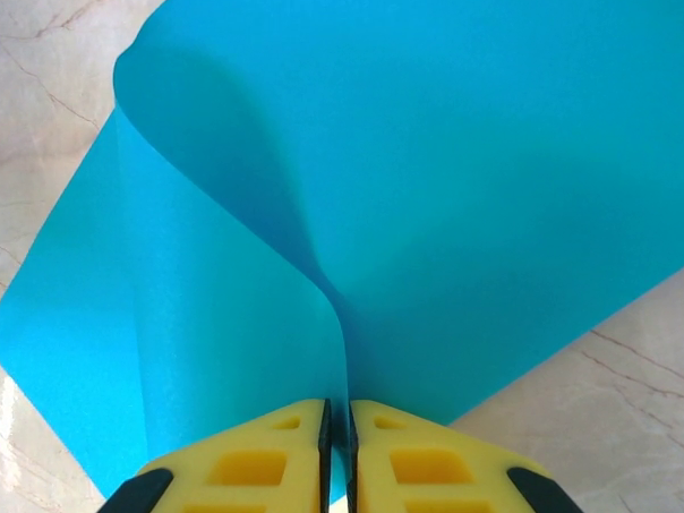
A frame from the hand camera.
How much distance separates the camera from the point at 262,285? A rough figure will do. around 91 millimeters
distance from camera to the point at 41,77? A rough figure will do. around 104 millimeters
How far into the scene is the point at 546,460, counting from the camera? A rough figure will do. around 82 millimeters
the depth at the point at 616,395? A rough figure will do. around 76 millimeters
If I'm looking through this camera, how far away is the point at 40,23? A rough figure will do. around 101 millimeters
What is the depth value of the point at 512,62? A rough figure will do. around 70 millimeters
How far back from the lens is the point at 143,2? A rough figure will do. around 91 millimeters
